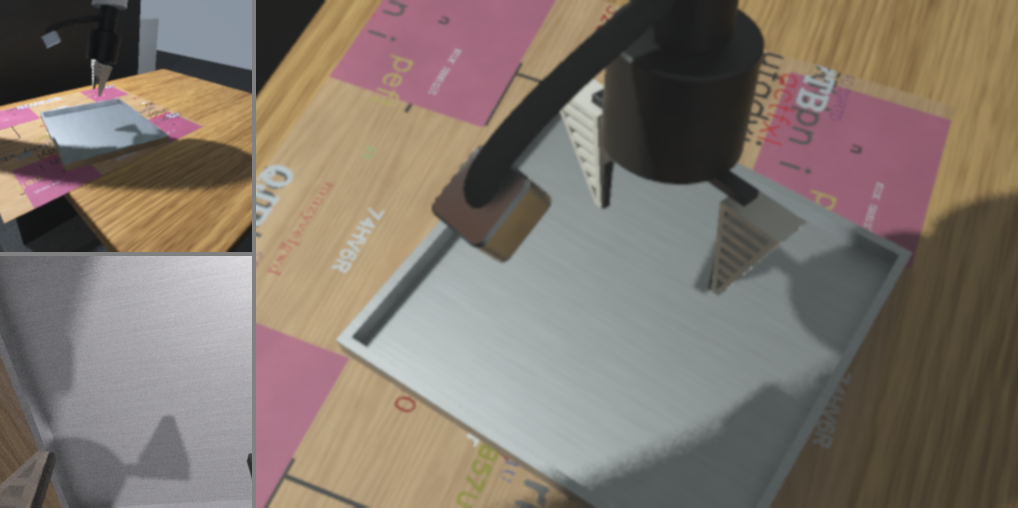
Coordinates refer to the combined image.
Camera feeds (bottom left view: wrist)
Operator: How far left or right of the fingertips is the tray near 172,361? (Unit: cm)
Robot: 1.4 right
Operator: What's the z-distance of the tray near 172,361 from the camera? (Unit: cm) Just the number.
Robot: 22.5
